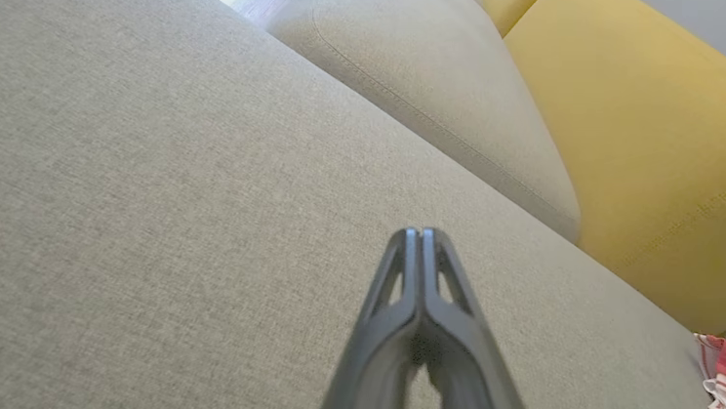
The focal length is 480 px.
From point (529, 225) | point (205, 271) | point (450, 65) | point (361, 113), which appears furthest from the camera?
point (450, 65)

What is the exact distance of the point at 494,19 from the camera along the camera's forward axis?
5.618 feet

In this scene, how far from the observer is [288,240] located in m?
0.249

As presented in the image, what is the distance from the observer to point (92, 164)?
0.216 m

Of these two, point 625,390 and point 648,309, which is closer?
point 625,390

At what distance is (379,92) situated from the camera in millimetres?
609

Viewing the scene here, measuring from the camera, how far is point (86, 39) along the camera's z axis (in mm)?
271

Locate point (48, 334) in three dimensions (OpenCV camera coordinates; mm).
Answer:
(-102, 43, 165)

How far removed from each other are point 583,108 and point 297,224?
916mm

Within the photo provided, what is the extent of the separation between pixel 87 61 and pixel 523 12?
5.450ft

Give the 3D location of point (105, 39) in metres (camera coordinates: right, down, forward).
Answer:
(-0.143, -0.092, 0.280)

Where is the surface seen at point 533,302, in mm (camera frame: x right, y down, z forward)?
(127, 73, 346)

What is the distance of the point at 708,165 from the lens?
0.654 meters

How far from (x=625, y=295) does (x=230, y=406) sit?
46.5 centimetres

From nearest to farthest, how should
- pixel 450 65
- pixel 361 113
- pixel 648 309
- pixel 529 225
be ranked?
pixel 361 113 → pixel 529 225 → pixel 648 309 → pixel 450 65

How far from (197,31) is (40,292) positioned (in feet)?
0.758

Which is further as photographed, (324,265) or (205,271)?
(324,265)

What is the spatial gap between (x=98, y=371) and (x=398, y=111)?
1.666ft

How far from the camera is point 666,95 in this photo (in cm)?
79.7

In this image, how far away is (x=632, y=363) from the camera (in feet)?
1.234

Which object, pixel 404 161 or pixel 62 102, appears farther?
pixel 404 161

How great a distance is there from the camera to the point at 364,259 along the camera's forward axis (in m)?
0.270

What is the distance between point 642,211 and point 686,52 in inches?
14.78
